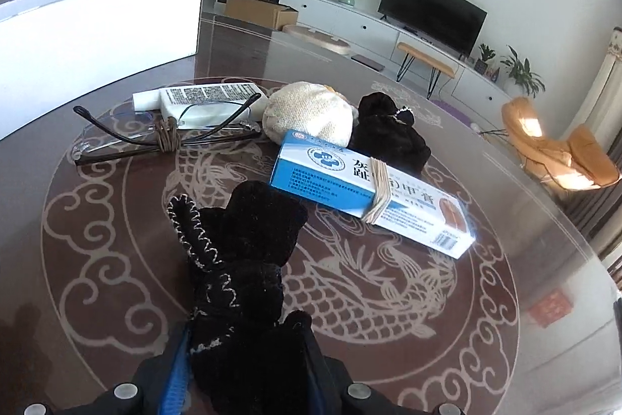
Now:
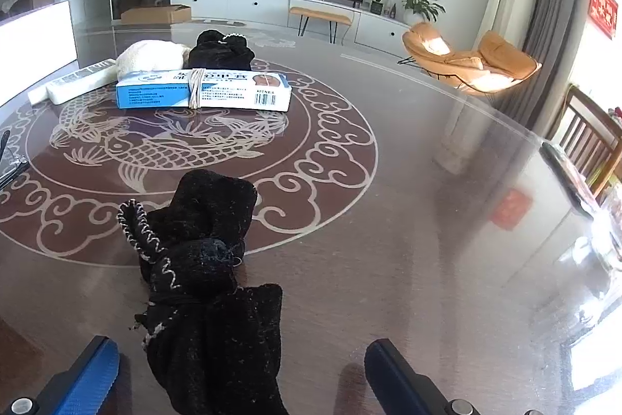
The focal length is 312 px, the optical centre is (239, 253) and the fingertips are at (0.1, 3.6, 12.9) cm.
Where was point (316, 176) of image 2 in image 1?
[473, 376]
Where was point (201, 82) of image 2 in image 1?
[390, 197]
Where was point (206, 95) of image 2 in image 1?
[387, 215]
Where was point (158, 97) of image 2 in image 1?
[329, 193]
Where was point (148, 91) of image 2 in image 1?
[319, 181]
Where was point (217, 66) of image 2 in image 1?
[397, 165]
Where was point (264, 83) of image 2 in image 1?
[452, 222]
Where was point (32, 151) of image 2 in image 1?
[133, 209]
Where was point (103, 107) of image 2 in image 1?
[240, 165]
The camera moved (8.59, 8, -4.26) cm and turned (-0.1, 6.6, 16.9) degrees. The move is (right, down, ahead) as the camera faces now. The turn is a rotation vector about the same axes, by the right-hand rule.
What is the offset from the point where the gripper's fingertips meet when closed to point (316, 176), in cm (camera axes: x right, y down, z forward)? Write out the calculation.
Match in image 1: (473, 376)
Lens distortion: too large to triangulate
Estimated depth: about 19.0 cm
Right of the camera: about 4.9 cm
Down from the camera: about -4.9 cm
Offset = (right, down, depth) - fingertips = (4.9, -4.9, 19.0) - (0.1, 3.6, 12.9) = (4.8, -8.5, 6.1) cm
Between the fingers? no
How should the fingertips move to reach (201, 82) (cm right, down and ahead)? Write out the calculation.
Match in image 1: (390, 197)
Lens distortion: too large to triangulate
Estimated depth: about 21.5 cm
Right of the camera: about -2.9 cm
Down from the camera: about -13.3 cm
Offset = (right, down, depth) - fingertips = (-2.9, -13.3, 21.5) - (0.1, 3.6, 12.9) = (-3.0, -16.9, 8.6) cm
Between the fingers? no
